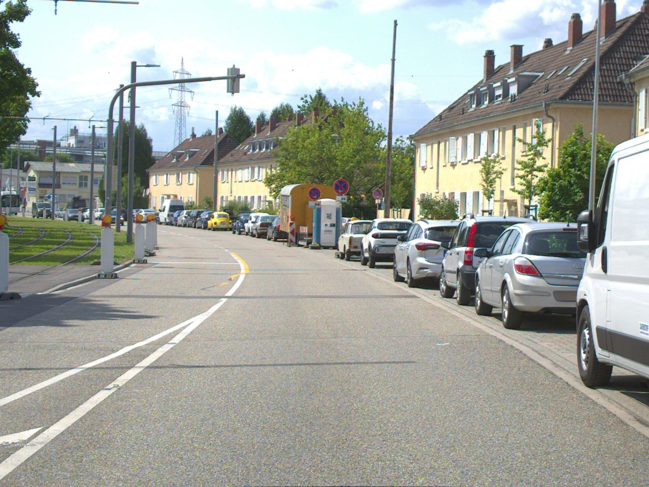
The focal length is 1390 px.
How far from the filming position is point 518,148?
6405 cm

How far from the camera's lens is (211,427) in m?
9.78

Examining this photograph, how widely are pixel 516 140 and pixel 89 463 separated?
5796 centimetres

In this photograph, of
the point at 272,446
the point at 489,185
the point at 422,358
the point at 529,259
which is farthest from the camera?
the point at 489,185

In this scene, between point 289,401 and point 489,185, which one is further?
point 489,185

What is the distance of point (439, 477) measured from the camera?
313 inches

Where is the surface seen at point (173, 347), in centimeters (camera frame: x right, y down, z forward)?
(-168, 114, 1546)

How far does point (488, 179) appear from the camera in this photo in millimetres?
69789

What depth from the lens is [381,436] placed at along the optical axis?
939 centimetres

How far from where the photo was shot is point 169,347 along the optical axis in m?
15.5

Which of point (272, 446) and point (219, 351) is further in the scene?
point (219, 351)

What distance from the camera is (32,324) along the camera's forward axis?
18625 millimetres

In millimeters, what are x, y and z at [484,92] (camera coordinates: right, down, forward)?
(8723, -8178, 75525)

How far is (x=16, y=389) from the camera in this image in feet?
38.5

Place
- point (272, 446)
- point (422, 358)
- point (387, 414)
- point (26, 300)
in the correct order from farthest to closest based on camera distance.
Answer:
point (26, 300)
point (422, 358)
point (387, 414)
point (272, 446)

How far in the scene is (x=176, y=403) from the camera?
35.7ft

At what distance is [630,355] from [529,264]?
24.3ft

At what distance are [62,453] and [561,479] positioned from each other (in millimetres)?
3072

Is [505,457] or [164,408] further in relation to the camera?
[164,408]

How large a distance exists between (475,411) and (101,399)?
9.68ft

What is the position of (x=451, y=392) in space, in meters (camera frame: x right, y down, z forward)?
(1.07, 1.24, 11.70)

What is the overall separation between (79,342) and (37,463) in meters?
7.72

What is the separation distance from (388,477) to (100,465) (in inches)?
67.5
